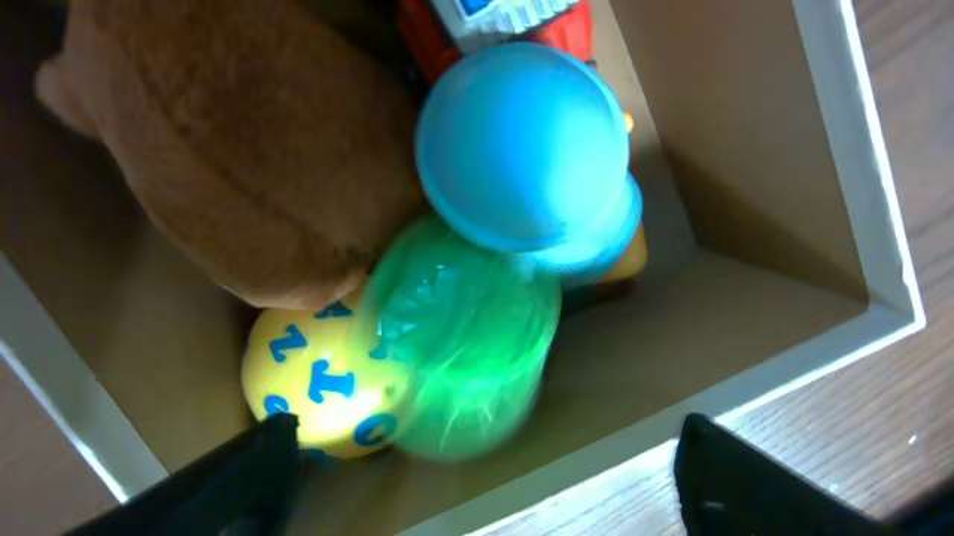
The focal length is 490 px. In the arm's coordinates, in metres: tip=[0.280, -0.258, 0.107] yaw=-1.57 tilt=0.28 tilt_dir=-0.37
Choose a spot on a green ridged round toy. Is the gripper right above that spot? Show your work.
Green ridged round toy: pixel (462, 304)
Spot straight below the gripper: (463, 373)
Offset right in the image: about -0.001 m
Offset up in the image: about 0.018 m
Image right, in the arm's axes = (cos(yaw), sin(yaw)) = (cos(-1.57), sin(-1.57)) = (0.001, -1.000)
Image up, in the arm's axes = (-sin(yaw), cos(yaw)) = (1.000, 0.001)
Move = offset right * image right + offset up * image up = -0.001 * (0.001, -1.000) + 0.018 * (1.000, 0.001) = (0.018, 0.001) m
Target = tip + move = (0.280, -0.258) + (0.018, 0.001) = (0.298, -0.257) m
Length of the move = sqrt(0.018^2 + 0.001^2) = 0.018 m
Lined up (within 0.02 m)? 0.018 < 0.02, so yes
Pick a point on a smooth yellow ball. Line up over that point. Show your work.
Smooth yellow ball: pixel (313, 377)
Spot straight below the gripper: (463, 373)
Offset right in the image: about -0.043 m
Offset up in the image: about -0.008 m
Image right, in the arm's axes = (cos(yaw), sin(yaw)) = (cos(-1.57), sin(-1.57)) = (0.001, -1.000)
Image up, in the arm's axes = (-sin(yaw), cos(yaw)) = (1.000, 0.001)
Move = offset right * image right + offset up * image up = -0.043 * (0.001, -1.000) + (-0.008) * (1.000, 0.001) = (-0.008, 0.043) m
Target = tip + move = (0.280, -0.258) + (-0.008, 0.043) = (0.272, -0.215) m
Length of the move = sqrt((-0.008)^2 + 0.043^2) = 0.044 m
Lined up to begin with (within 0.02 m)? 0.044 >= 0.02, so no
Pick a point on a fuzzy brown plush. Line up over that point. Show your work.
Fuzzy brown plush: pixel (246, 113)
Spot straight below the gripper: (463, 373)
Offset right in the image: about -0.051 m
Offset up in the image: about 0.064 m
Image right, in the arm's axes = (cos(yaw), sin(yaw)) = (cos(-1.57), sin(-1.57)) = (0.001, -1.000)
Image up, in the arm's axes = (-sin(yaw), cos(yaw)) = (1.000, 0.001)
Move = offset right * image right + offset up * image up = -0.051 * (0.001, -1.000) + 0.064 * (1.000, 0.001) = (0.064, 0.051) m
Target = tip + move = (0.280, -0.258) + (0.064, 0.051) = (0.344, -0.207) m
Length of the move = sqrt(0.064^2 + 0.051^2) = 0.082 m
Lined up to begin with (within 0.02 m)? 0.082 >= 0.02, so no
